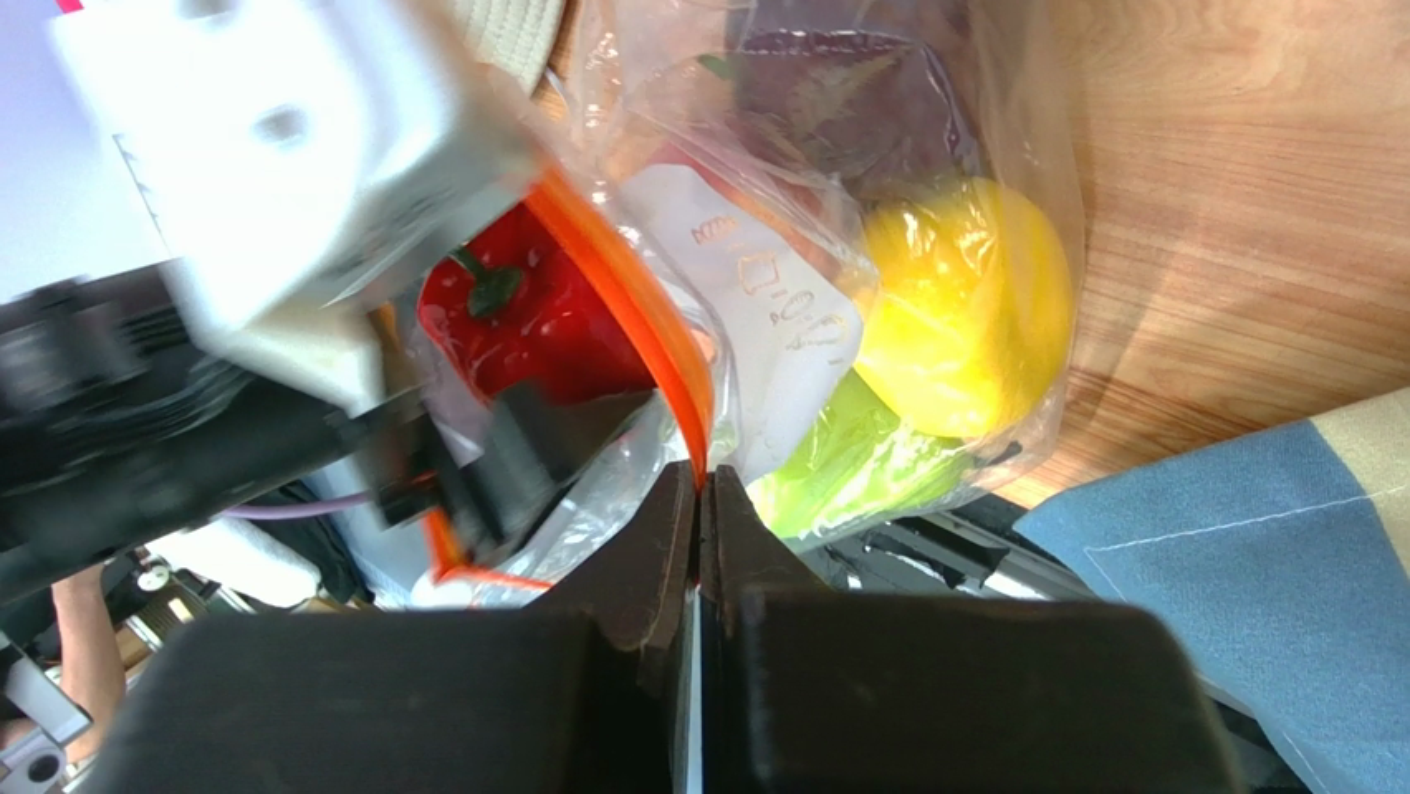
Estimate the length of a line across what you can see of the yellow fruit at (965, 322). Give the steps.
Real span ≈ 6.8 cm
Edges: (958, 435), (975, 179)
Span in pixels = sqrt((975 - 958)^2 + (435 - 179)^2) = 257 px
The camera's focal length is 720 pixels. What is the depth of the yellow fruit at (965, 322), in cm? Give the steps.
Distance = focal length * real span / span in pixels = 720 * 6.8 / 257 = 19.1 cm
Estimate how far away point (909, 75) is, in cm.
19.0
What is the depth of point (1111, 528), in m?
0.20
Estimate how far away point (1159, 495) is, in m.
0.19
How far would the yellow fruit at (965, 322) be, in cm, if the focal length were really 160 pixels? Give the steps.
Distance = focal length * real span / span in pixels = 160 * 6.8 / 257 = 4.2 cm
